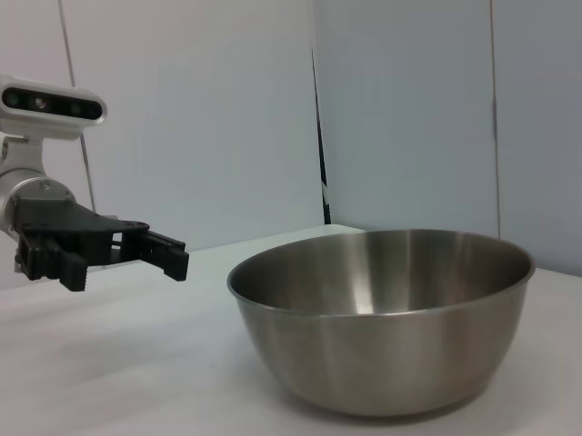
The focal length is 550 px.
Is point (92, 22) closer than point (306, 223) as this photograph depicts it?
Yes

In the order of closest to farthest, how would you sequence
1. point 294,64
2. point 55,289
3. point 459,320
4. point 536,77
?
point 459,320 < point 536,77 < point 55,289 < point 294,64

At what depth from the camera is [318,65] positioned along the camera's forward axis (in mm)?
1026

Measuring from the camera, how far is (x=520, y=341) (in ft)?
1.638

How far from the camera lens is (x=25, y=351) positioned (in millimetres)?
611

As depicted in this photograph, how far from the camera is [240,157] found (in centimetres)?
99.5

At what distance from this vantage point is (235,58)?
96.0 centimetres

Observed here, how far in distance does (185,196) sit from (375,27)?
0.419m

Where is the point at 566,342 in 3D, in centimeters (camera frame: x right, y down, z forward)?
(23.8, 10.9, 49.2)

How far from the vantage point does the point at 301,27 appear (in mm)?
1010

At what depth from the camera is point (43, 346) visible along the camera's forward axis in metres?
0.621

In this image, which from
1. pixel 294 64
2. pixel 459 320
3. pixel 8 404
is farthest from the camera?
pixel 294 64

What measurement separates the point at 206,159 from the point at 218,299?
0.329 meters

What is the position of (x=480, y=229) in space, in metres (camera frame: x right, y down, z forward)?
(0.251, 0.014, 0.757)

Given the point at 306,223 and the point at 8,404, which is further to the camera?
the point at 306,223

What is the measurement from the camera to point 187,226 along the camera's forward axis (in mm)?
972

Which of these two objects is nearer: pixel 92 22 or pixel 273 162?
pixel 92 22

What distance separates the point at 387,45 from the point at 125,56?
409mm

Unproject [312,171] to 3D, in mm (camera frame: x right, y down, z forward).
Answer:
(30, -94, 1072)

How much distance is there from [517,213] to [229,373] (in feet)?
1.358

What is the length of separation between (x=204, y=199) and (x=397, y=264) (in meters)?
0.510

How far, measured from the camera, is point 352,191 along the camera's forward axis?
1020mm

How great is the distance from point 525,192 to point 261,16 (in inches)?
21.77
